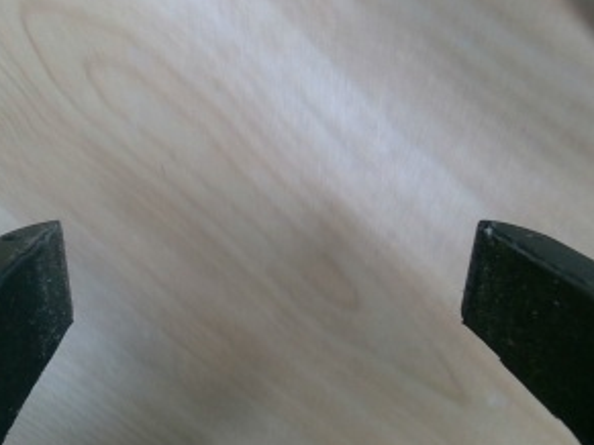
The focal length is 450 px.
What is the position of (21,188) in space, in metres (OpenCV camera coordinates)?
(-0.077, -0.009, 0.115)

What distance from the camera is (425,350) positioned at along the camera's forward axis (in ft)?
0.47

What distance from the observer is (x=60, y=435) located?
4.95 inches

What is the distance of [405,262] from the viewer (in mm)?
138

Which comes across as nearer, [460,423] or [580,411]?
[580,411]

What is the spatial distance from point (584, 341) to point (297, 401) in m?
0.09

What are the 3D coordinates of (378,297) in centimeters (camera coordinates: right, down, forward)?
(2.4, 2.3, 13.8)

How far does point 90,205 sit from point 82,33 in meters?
0.05

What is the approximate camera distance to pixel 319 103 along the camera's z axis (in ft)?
0.42

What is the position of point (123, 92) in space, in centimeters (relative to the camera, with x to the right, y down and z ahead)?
(-4.8, -3.6, 11.7)

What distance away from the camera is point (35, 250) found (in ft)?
0.24

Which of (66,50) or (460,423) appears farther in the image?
(460,423)

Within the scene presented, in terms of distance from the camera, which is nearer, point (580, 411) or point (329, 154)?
point (580, 411)

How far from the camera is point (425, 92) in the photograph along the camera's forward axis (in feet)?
0.44

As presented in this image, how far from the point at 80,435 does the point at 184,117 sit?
100mm

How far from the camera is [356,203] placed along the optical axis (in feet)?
0.44

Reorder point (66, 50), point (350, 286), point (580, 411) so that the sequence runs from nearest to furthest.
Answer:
1. point (580, 411)
2. point (66, 50)
3. point (350, 286)

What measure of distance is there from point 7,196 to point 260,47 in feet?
0.27

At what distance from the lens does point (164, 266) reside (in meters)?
0.12

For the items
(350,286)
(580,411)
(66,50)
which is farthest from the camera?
(350,286)

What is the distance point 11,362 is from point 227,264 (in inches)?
2.70

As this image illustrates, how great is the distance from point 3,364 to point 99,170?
0.221 feet

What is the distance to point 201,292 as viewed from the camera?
0.419 ft
